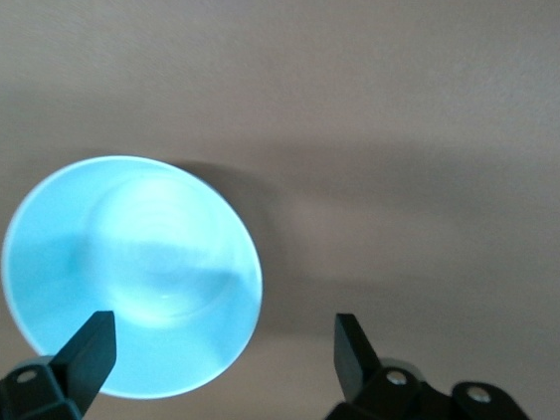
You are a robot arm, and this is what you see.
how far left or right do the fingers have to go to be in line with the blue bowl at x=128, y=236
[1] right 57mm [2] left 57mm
[2]
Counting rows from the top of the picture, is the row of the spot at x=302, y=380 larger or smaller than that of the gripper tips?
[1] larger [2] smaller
[1]
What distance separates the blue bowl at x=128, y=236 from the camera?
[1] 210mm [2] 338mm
[1]
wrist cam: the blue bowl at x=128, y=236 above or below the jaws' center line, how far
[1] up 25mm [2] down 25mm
[1]
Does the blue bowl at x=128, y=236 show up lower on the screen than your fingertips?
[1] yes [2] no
[2]
